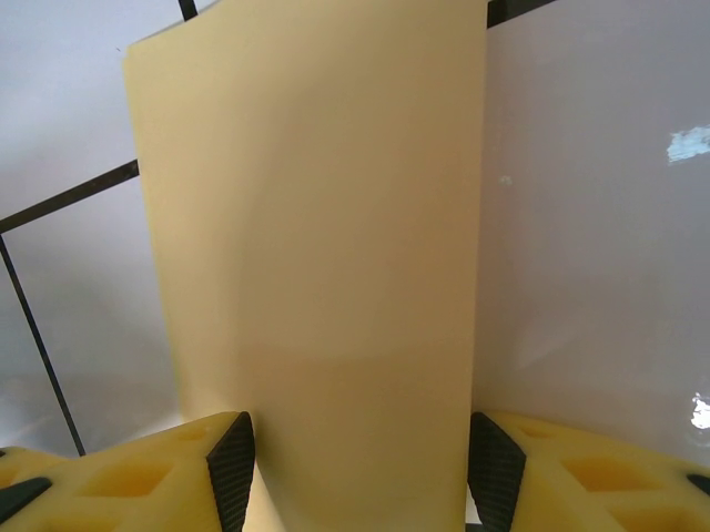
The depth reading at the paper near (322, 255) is 0.09 m.
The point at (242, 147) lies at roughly 0.09 m from the camera.
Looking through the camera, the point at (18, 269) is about 0.14 m away.
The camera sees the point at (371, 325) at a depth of 0.09 m.
